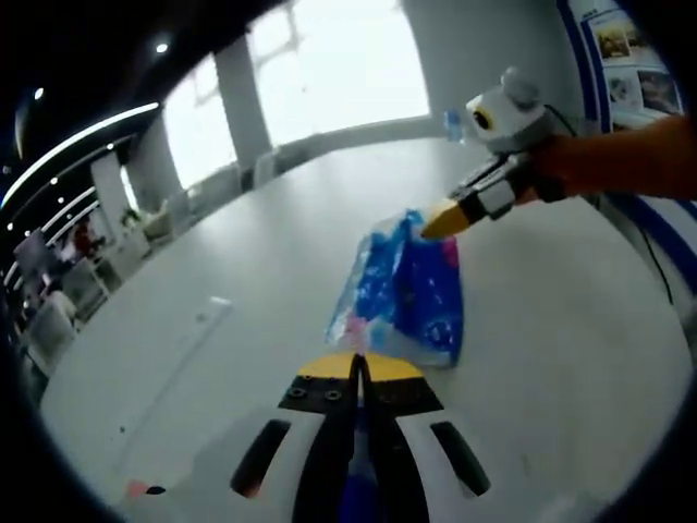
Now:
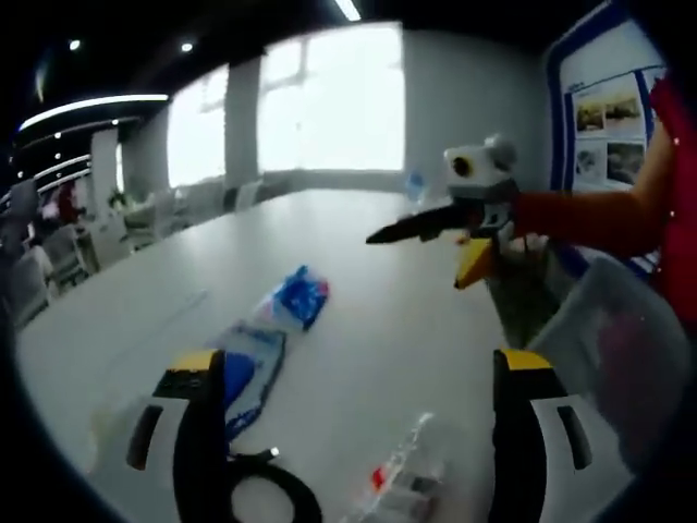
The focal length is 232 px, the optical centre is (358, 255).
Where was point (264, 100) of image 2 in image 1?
[260, 76]
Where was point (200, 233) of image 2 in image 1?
[218, 222]
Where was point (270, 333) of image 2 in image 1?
hidden
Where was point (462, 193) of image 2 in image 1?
moved
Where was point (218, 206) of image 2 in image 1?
[236, 191]
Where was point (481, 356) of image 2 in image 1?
out of view
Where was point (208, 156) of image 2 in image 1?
[215, 146]
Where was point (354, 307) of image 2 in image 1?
[505, 291]
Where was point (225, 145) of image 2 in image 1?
[231, 130]
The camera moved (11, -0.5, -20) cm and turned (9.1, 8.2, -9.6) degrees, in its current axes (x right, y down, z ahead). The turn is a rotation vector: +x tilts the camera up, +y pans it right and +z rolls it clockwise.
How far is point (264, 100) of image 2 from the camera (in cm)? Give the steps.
Match in image 1: (260, 76)
Lens distortion: too large to triangulate
Depth by eye ≈ 223.8 cm
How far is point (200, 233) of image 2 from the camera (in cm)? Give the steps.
Match in image 1: (218, 222)
Lens distortion: too large to triangulate
Depth by eye ≈ 80.4 cm
